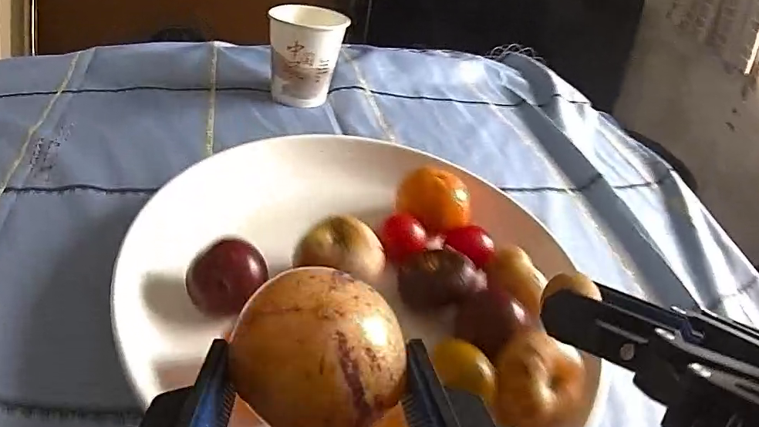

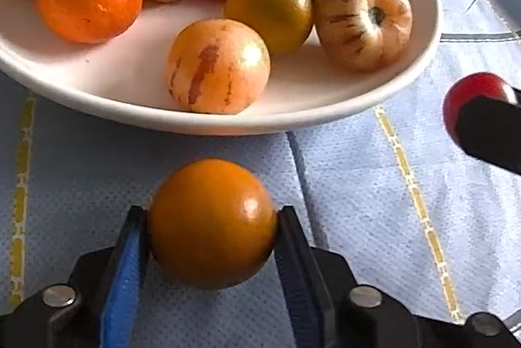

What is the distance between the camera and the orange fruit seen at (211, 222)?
0.107 m

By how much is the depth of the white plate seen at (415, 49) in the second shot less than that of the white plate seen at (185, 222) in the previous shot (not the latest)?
0.092 m

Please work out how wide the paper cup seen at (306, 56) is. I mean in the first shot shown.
0.062 m

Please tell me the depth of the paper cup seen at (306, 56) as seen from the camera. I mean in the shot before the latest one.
0.399 m

